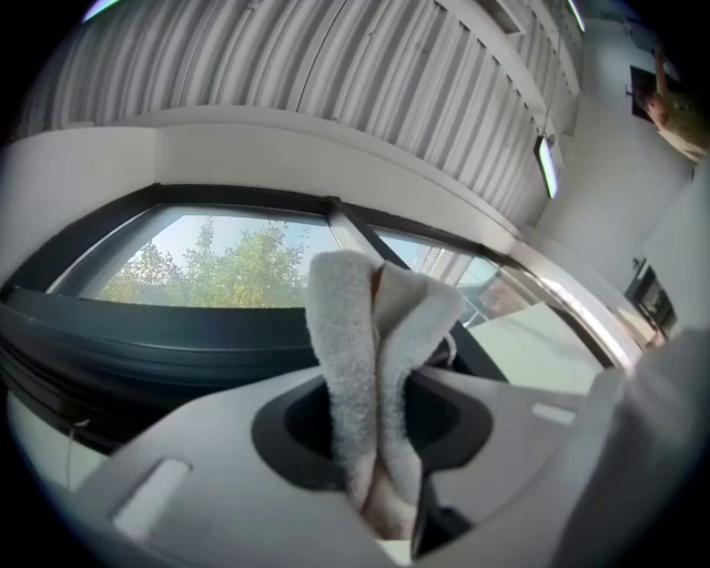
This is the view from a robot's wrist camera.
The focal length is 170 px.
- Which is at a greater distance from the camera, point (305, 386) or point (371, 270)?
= point (371, 270)
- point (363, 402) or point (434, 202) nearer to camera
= point (363, 402)
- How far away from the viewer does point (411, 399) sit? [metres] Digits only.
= 0.077
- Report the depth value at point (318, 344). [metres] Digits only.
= 0.081
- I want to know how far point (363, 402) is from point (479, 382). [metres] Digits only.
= 0.060
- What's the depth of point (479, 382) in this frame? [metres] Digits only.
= 0.065
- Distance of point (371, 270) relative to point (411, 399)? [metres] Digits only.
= 0.075
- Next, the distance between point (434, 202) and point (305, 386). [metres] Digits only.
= 1.424
